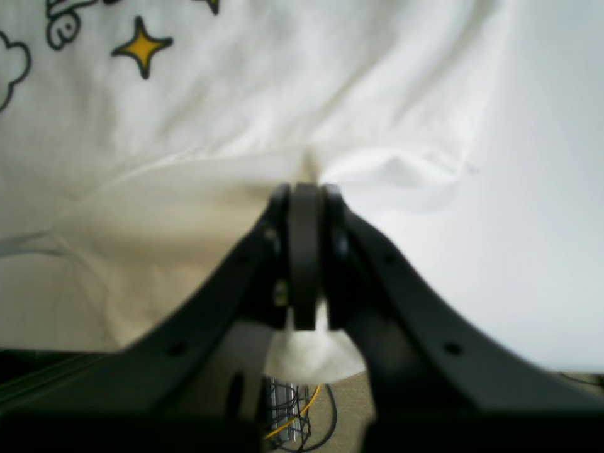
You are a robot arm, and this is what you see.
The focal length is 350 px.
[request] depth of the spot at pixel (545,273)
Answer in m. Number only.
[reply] 0.132
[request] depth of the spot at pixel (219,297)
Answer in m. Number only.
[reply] 0.073
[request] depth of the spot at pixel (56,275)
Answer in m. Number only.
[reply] 0.183
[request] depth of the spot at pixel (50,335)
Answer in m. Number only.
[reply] 0.185
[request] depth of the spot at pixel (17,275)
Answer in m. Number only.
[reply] 0.191
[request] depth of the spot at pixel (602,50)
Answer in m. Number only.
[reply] 0.130
